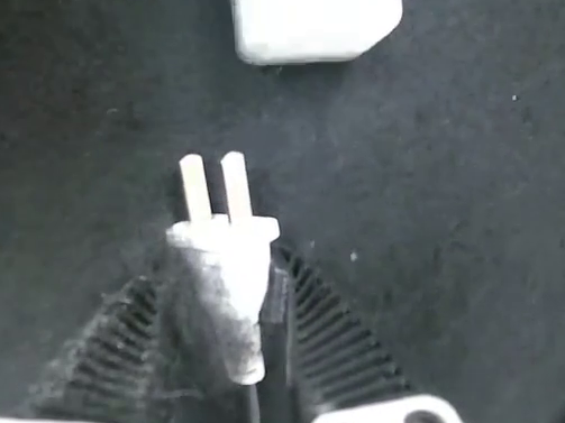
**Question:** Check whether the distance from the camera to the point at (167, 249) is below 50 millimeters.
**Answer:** no

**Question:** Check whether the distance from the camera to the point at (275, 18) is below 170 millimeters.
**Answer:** yes

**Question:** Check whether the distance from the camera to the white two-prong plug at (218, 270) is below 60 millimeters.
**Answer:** no

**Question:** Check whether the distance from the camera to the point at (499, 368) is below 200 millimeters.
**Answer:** yes

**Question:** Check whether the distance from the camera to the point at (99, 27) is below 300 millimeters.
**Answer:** yes

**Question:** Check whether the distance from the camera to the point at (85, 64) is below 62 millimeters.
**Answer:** no

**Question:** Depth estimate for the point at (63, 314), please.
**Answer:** about 116 millimeters

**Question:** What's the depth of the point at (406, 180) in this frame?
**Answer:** about 132 millimeters

